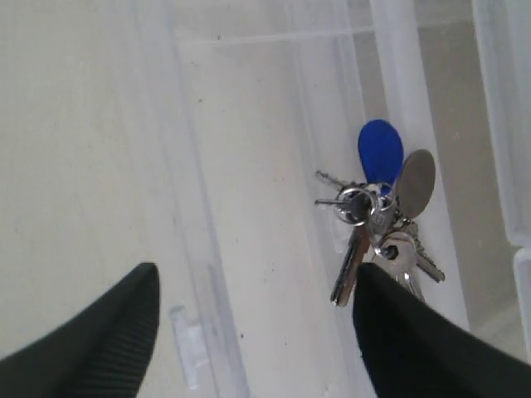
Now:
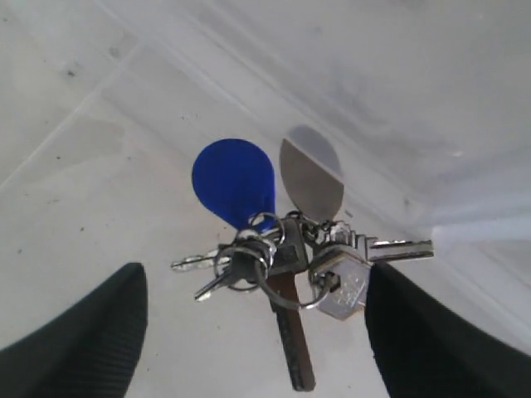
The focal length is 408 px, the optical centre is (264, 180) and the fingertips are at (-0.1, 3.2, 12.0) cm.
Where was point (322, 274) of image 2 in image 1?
[389, 245]
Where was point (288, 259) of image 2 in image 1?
[375, 223]
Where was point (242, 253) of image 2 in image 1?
[366, 196]
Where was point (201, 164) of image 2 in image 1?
[368, 130]
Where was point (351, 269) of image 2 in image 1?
[408, 254]
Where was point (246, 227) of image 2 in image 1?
[374, 183]
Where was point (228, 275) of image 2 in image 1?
[345, 203]
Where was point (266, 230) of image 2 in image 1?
[382, 195]
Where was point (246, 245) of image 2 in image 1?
[371, 193]
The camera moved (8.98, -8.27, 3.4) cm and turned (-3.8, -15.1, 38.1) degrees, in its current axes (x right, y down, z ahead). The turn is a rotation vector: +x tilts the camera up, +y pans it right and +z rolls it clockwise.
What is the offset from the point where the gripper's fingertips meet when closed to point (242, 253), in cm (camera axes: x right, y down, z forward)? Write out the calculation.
Same point in image 1: (366, 196)
Lens distortion: small
With the camera's turn undone = (366, 196) rotated by (3.8, 15.1, -38.1) degrees = (461, 60)
Shift in x = 461 - 242 = 219 px
Pixels from centre = 461 - 264 = 197 px
Depth = (focal length × move right - pixels from centre × move ahead) / shift = (408 × 8.98 - 197 × 3.4) / 219 = (3663.84 - 669.8) / 219 = 2994.04 / 219 = 13.7 cm
Right of the camera = (x - centre x) × depth / focal length = (242 - 264) × 13.7 / 408 = -0.7 cm
Down from the camera = (y - centre y) × depth / focal length = (253 - 180) × 13.7 / 408 = 2.5 cm
Offset = (right, down, depth) - fingertips = (-0.7, 2.5, 13.7) - (-0.1, 3.2, 12.0) = (-0.6, -0.7, 1.7) cm
If I closed now, would that point be between the fingertips? no
